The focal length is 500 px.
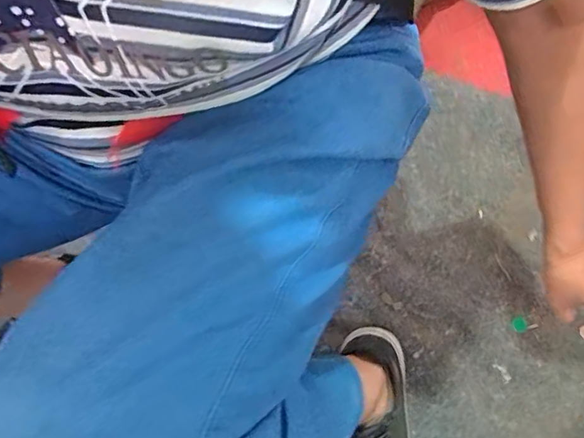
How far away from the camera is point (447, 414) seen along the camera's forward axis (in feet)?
1.840

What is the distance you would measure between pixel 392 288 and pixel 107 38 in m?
0.483

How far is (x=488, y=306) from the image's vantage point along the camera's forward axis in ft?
1.994

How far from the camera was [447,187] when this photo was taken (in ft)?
2.229

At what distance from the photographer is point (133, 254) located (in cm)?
23.9

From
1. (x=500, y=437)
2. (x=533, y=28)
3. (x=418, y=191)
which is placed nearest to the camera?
(x=533, y=28)

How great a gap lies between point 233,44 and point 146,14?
0.035 metres

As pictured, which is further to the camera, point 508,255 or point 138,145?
point 508,255

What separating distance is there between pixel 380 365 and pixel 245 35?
1.283ft

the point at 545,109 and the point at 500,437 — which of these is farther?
the point at 500,437

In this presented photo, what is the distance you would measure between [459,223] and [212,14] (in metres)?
0.513

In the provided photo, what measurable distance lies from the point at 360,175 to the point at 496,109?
1.605 feet

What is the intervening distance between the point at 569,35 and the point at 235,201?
8.97 inches

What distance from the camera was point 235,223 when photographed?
25.5 cm

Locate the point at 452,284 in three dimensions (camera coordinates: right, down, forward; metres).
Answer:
(0.213, 0.087, 0.627)

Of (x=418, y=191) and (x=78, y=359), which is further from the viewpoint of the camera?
(x=418, y=191)

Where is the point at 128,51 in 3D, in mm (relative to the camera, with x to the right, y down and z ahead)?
(-67, -70, 238)

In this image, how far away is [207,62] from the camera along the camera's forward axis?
236mm

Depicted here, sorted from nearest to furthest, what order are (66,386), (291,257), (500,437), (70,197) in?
(66,386) < (291,257) < (70,197) < (500,437)

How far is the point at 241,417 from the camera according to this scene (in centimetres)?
22.8

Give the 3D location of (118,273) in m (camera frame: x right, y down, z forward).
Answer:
(-0.074, 0.025, 0.234)

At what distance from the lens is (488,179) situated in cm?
67.5

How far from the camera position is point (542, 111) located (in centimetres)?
32.9
